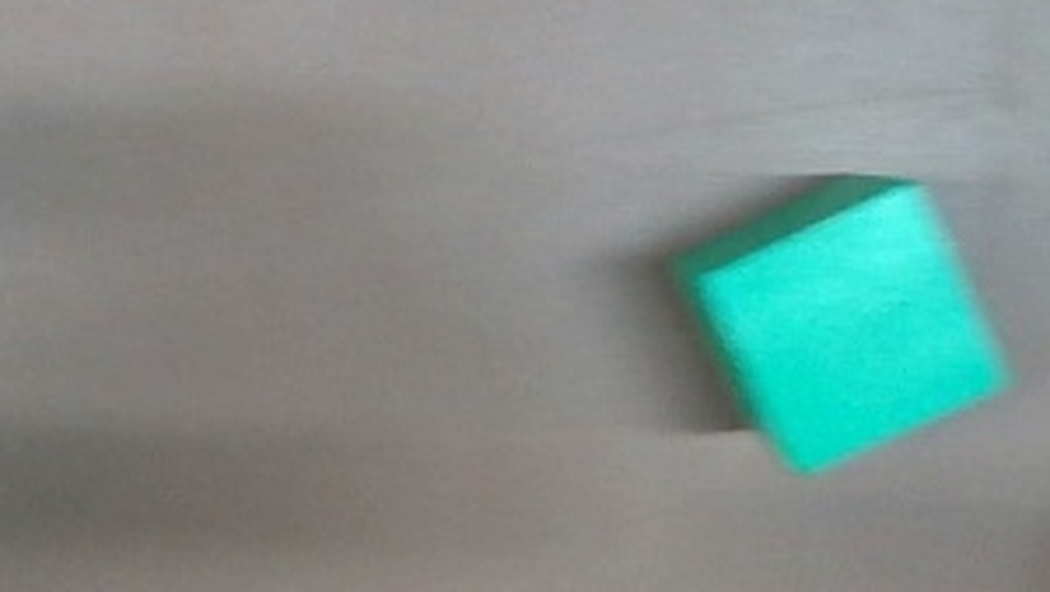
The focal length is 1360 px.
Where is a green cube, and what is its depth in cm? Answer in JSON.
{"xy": [841, 317], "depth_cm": 27.9}
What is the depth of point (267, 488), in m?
0.344
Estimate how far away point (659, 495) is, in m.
0.338
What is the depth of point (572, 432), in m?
0.337
